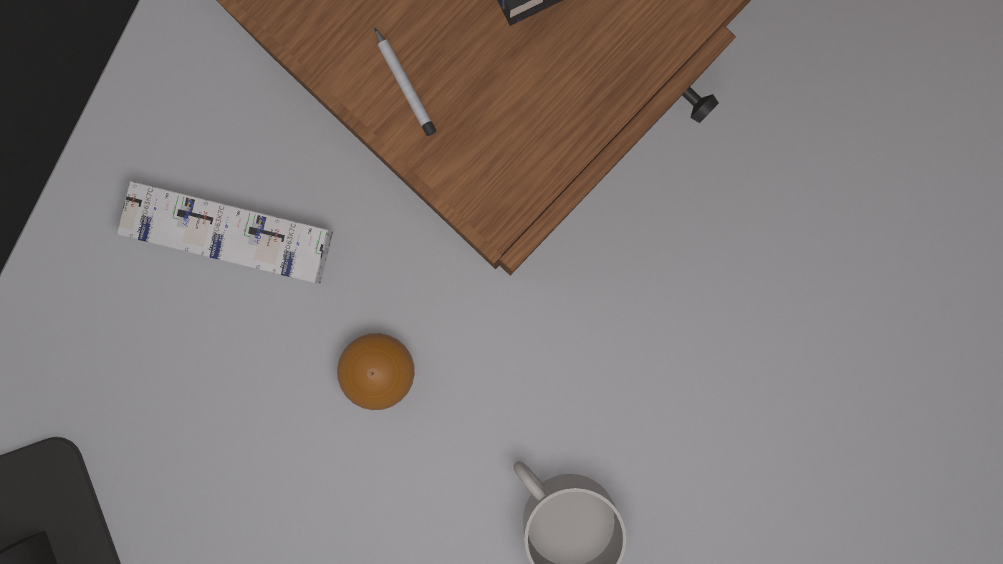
1. distance from camera to the box at pixel (x=225, y=232)? Roughly is fine.
1.2 meters
2. Estimate the distance between the camera and the pen at pixel (x=405, y=84). Roughly is fine.
1.0 meters
3. Would you say the mug at pixel (x=570, y=520) sits under 0.7 meters away from the camera? (Y/N)
N
4. Distance from the box at pixel (x=225, y=232) to the spot at pixel (x=145, y=495)? Roughly is fine.
0.3 meters
5. Length of the straight line joining the spot at pixel (x=857, y=41) and the mug at pixel (x=570, y=520)? Roughly is fine.
0.5 meters
6. Are the camera and the spot at pixel (x=145, y=495) separated by more than 2.3 meters? (Y/N)
N
